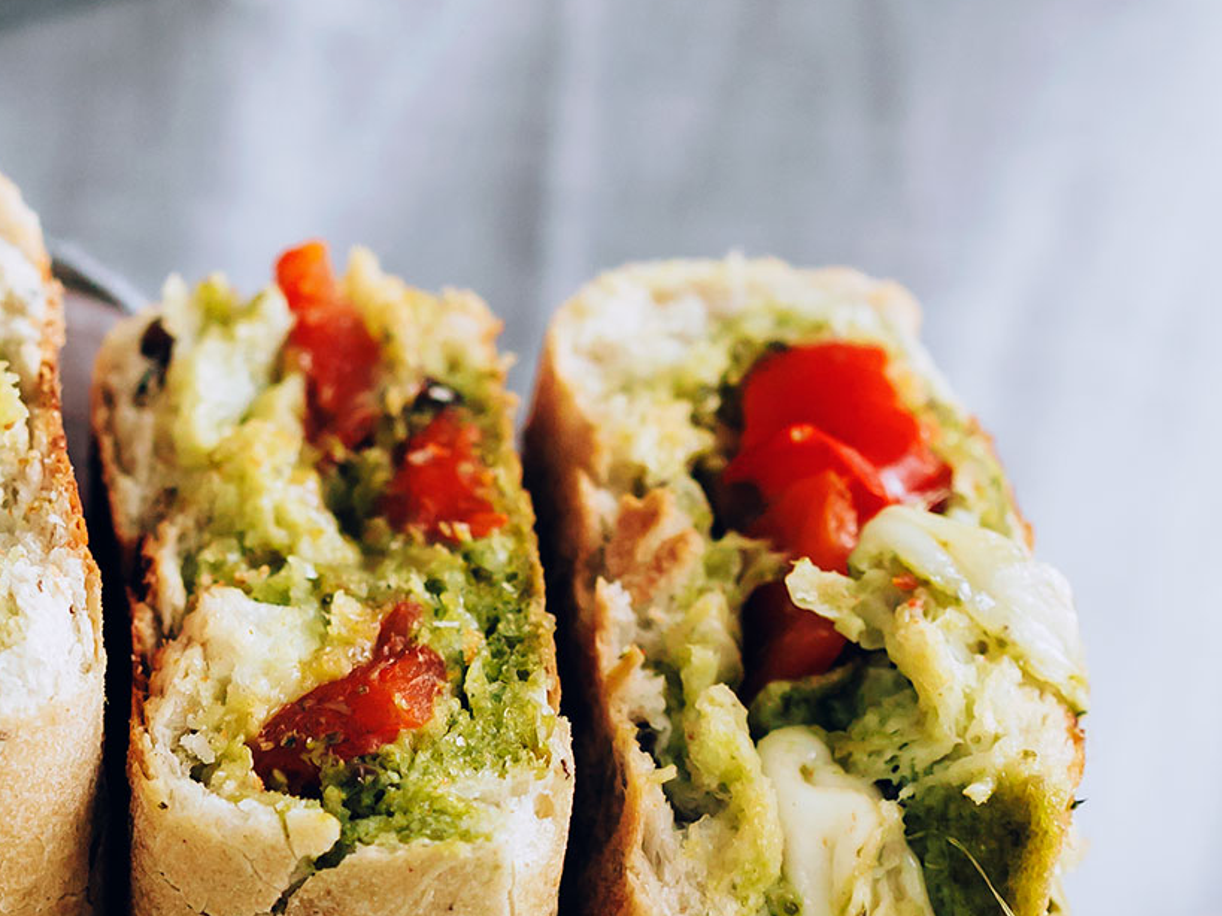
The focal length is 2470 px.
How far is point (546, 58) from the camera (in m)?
0.422
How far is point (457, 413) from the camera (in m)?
0.292
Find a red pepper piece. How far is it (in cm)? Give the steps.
Pixel: (845, 412)
Edges: (758, 361), (949, 473)
Size in pixels = sqrt((949 - 758)^2 + (473 - 361)^2) = 221 px
Actual size ≈ 2.6 cm
Distance from the camera = focal length * actual size / size in pixels = 2470 * 2.6 / 221 = 29.1 cm
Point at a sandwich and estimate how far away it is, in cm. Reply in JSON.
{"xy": [329, 809], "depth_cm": 25.6}
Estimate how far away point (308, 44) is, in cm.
42.0
